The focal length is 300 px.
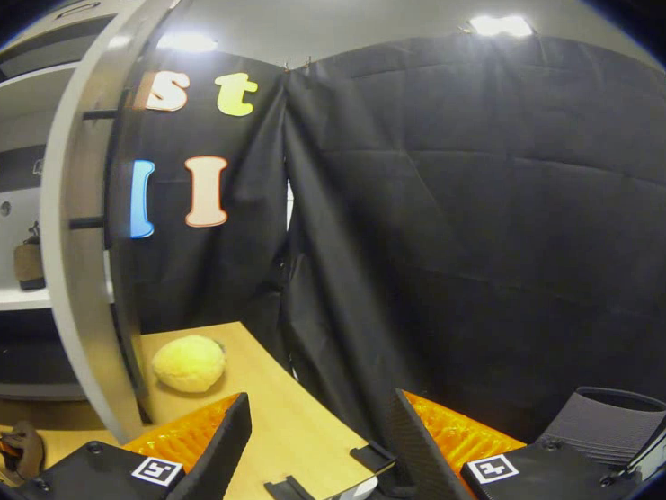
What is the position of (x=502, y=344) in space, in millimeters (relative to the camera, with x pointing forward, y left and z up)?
(605, -443, -262)

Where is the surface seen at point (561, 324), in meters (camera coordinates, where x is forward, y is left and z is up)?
(0.503, -0.554, -0.180)

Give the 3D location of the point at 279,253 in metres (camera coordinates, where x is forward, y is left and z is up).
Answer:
(1.188, 0.222, -0.013)

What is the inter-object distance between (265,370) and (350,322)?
0.321m

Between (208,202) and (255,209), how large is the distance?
19.9 cm

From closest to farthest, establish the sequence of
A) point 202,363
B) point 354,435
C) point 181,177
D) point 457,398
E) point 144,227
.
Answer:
point 354,435, point 202,363, point 457,398, point 144,227, point 181,177

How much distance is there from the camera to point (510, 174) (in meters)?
0.560

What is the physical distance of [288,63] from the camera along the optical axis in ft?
3.841

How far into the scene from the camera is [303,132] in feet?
3.499

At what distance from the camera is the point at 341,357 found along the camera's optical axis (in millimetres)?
987

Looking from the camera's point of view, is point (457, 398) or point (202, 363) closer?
point (202, 363)

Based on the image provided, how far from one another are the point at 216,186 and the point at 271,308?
24.40 inches

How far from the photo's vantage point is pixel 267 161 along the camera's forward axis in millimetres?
1138

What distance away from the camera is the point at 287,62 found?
1.172 metres

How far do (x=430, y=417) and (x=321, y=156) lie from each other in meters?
0.998

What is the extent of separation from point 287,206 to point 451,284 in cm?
75.9

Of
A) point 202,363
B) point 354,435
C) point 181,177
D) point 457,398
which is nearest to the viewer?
point 354,435

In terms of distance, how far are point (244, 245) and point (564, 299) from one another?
111.4cm

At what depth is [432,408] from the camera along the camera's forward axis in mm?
111

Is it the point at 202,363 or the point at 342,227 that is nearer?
the point at 202,363

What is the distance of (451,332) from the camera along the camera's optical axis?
0.700m

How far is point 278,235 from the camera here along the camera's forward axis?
116.7 cm

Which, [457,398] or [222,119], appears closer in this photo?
[457,398]
